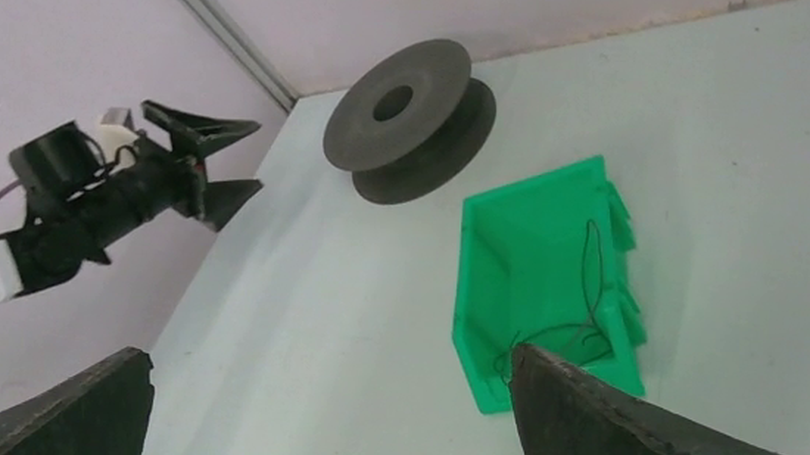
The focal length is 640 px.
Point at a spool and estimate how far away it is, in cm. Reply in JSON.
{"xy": [411, 120], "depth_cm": 68.7}
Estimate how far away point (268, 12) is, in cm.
92.2
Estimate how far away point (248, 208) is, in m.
0.94
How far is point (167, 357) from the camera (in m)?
0.86
